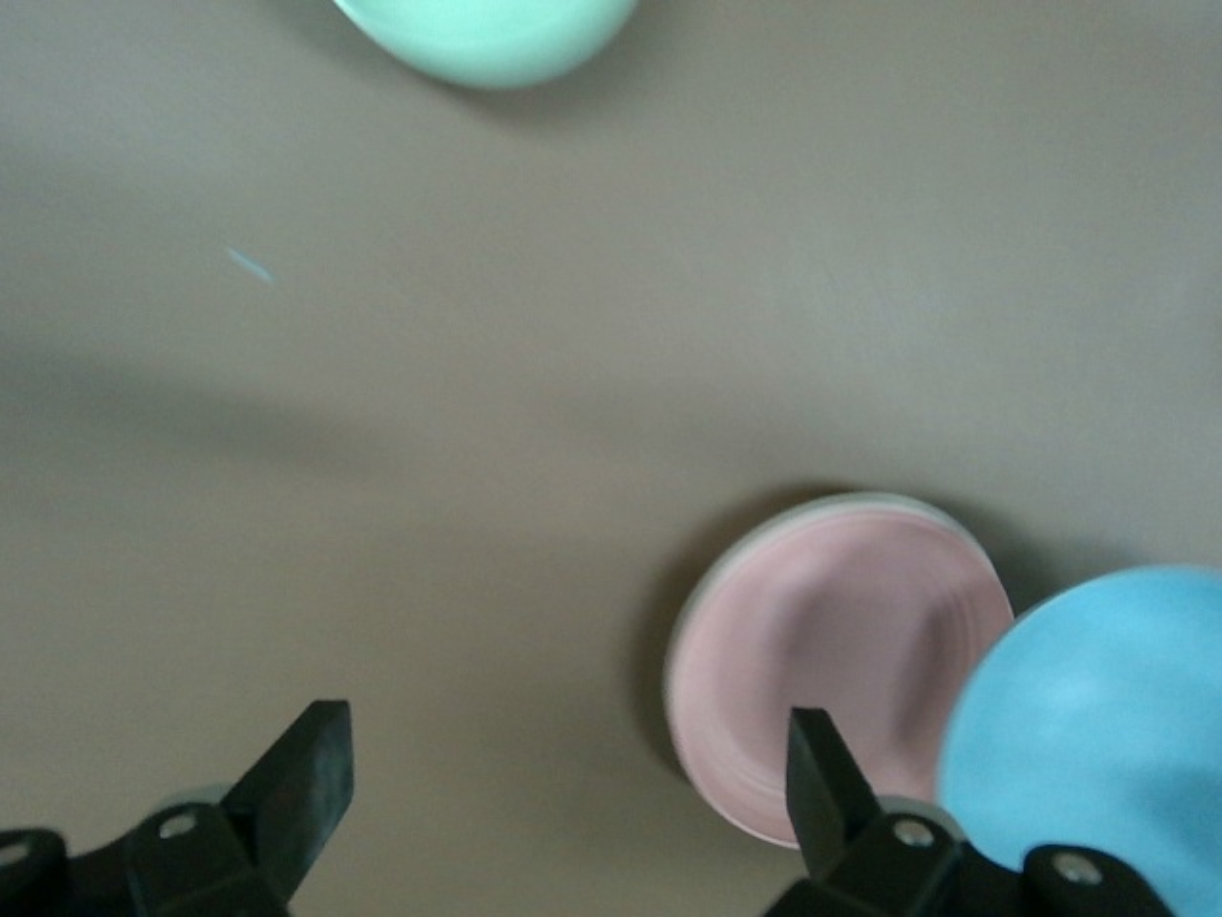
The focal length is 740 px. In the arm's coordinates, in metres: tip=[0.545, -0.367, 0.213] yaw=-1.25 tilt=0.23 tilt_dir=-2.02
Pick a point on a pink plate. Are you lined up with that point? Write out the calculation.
Pink plate: at (860, 606)
Going straight down, the gripper lands at: (523, 490)
Gap right in the image ≈ 0.174 m
Gap up in the image ≈ -0.070 m
Image right, in the arm's axes = (cos(yaw), sin(yaw)) = (cos(-1.25), sin(-1.25)) = (0.315, -0.949)
Image up, in the arm's axes = (-sin(yaw), cos(yaw)) = (0.949, 0.315)
Move = gap right × image right + gap up × image up = 0.174 × (0.315, -0.949) + (-0.070) × (0.949, 0.315) = (-0.012, -0.187) m
New position = tip + move = (0.545, -0.367) + (-0.012, -0.187) = (0.533, -0.554) m
Distance to move = √((-0.012)² + (-0.187)²) = 0.187 m
Lined up (within 0.02 m)? 0.187 ≥ 0.02, so no
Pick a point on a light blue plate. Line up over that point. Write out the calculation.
Light blue plate: at (1083, 736)
Going straight down, the gripper lands at: (523, 490)
Gap right in the image ≈ 0.276 m
Gap up in the image ≈ -0.131 m
Image right, in the arm's axes = (cos(yaw), sin(yaw)) = (cos(-1.25), sin(-1.25)) = (0.315, -0.949)
Image up, in the arm's axes = (-sin(yaw), cos(yaw)) = (0.949, 0.315)
Move = gap right × image right + gap up × image up = 0.276 × (0.315, -0.949) + (-0.131) × (0.949, 0.315) = (-0.037, -0.303) m
New position = tip + move = (0.545, -0.367) + (-0.037, -0.303) = (0.508, -0.670) m
Distance to move = √((-0.037)² + (-0.303)²) = 0.305 m
Already lined up (within 0.02 m)? 0.305 ≥ 0.02, so no
